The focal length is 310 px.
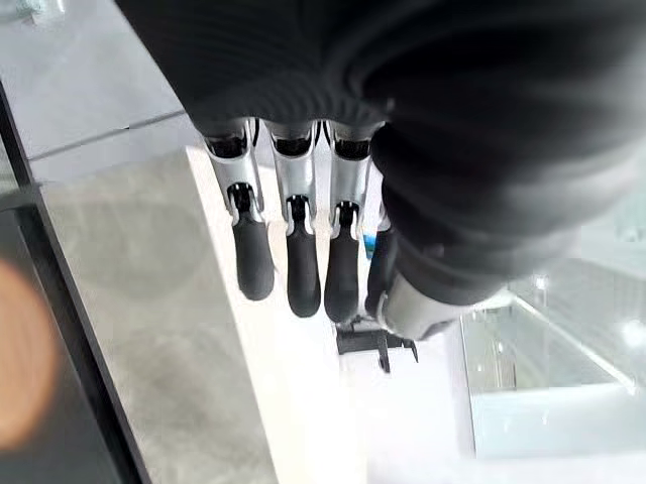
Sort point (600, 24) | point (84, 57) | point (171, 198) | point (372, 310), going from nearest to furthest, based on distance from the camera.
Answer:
point (600, 24) < point (372, 310) < point (171, 198) < point (84, 57)

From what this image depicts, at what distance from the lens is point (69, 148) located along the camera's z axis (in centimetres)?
70.0

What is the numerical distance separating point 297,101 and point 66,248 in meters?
0.338

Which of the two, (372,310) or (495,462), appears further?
(495,462)

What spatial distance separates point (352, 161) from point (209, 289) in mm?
228

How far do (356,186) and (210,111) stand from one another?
6.0cm

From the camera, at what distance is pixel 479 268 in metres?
0.067

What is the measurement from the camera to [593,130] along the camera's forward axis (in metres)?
0.042

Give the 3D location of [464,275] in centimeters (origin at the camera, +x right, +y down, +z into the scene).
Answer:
(3.0, 0.3, 7.1)

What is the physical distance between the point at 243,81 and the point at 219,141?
45 mm

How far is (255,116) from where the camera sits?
82 millimetres

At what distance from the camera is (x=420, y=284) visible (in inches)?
3.35

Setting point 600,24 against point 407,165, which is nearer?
point 600,24

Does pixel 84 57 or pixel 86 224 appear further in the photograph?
pixel 84 57

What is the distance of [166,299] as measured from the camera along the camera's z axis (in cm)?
30.5

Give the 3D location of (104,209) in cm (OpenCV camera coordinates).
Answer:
(-20.2, -4.6, 28.7)

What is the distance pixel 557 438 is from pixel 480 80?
115.5cm

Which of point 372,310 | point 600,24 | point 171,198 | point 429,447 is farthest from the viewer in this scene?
point 429,447

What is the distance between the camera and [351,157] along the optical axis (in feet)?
0.378

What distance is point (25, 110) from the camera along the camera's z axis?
701 millimetres

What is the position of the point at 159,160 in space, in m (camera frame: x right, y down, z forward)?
(-0.144, -0.085, 0.271)

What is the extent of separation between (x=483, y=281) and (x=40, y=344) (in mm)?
440

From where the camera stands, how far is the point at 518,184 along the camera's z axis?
5.0cm
